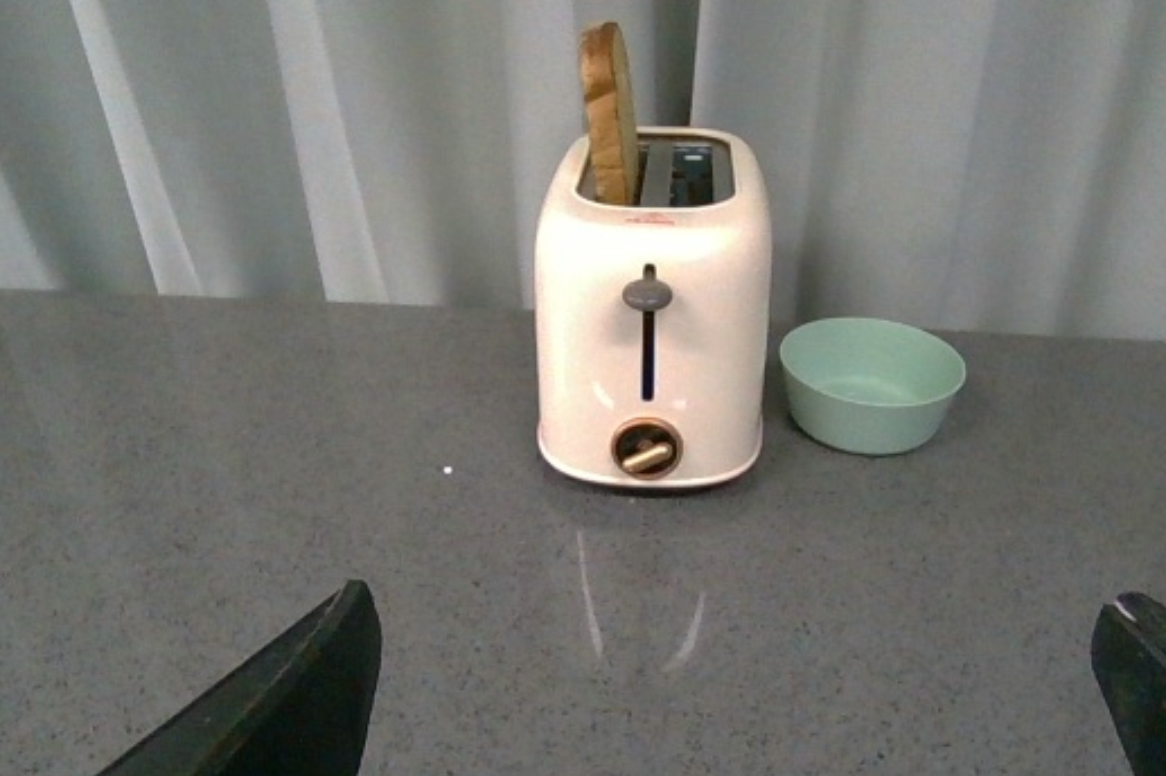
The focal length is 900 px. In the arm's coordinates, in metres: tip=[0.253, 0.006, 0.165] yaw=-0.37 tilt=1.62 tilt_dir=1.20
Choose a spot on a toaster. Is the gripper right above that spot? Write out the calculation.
Toaster: at (652, 292)
Going straight down, the gripper lands: below the picture
Gap right in the picture ≈ -0.003 m
Gap up in the picture ≈ 0.341 m
Picture right, in the arm's axes = (cos(yaw), sin(yaw)) = (cos(-0.37), sin(-0.37)) = (0.932, -0.362)
Picture up, in the arm's axes = (-sin(yaw), cos(yaw)) = (0.362, 0.932)
Move = gap right × picture right + gap up × picture up = -0.003 × (0.932, -0.362) + 0.341 × (0.362, 0.932) = (0.121, 0.319) m
Goal = tip + move = (0.253, 0.006) + (0.121, 0.319) = (0.374, 0.325) m
Distance to move = √(0.121² + 0.319²) = 0.341 m
Lined up (within 0.02 m)? 0.341 ≥ 0.02, so no
